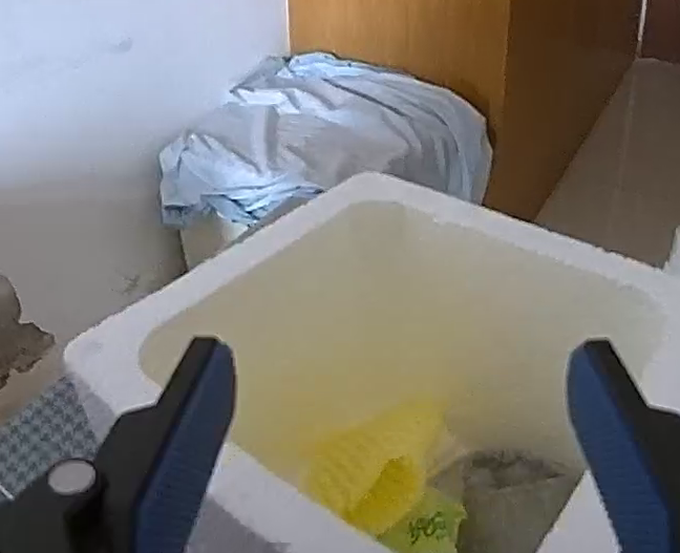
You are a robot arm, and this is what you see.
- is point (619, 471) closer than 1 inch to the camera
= no
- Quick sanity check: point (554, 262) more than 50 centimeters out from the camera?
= no
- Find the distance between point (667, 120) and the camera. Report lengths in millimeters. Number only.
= 2588
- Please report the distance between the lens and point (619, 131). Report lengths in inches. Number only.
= 98.2
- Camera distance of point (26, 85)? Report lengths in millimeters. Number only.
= 1010
